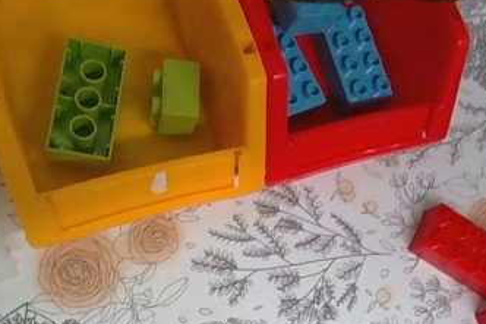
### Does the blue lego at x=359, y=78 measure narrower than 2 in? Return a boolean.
true

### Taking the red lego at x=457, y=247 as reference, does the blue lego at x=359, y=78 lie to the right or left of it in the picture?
left

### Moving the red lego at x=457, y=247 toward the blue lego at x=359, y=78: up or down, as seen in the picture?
up

